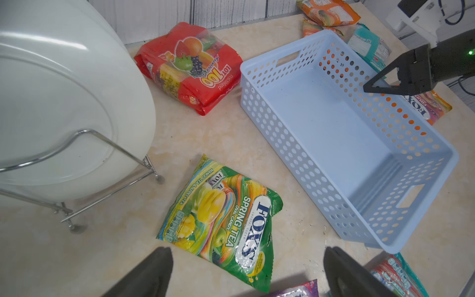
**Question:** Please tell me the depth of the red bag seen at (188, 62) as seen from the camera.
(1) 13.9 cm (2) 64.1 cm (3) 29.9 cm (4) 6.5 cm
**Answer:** (3)

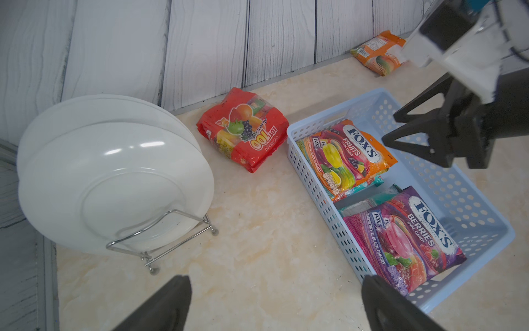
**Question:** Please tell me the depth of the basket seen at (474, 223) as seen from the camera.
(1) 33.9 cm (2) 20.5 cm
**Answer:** (1)

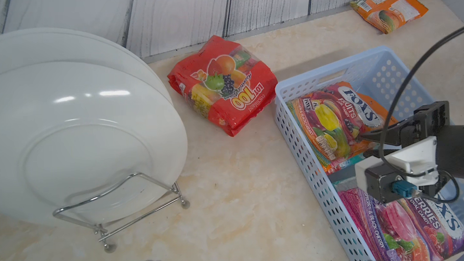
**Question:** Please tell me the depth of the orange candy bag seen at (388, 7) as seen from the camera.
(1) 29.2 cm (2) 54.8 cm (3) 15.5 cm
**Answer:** (2)

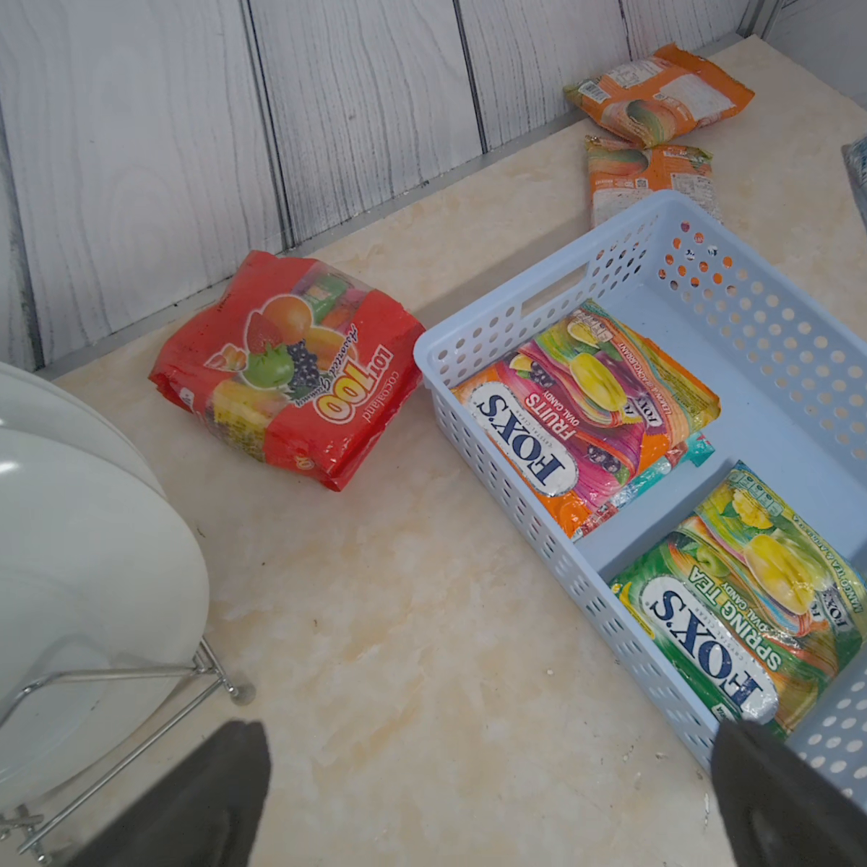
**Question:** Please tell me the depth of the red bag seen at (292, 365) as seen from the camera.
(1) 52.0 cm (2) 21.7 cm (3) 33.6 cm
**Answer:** (3)

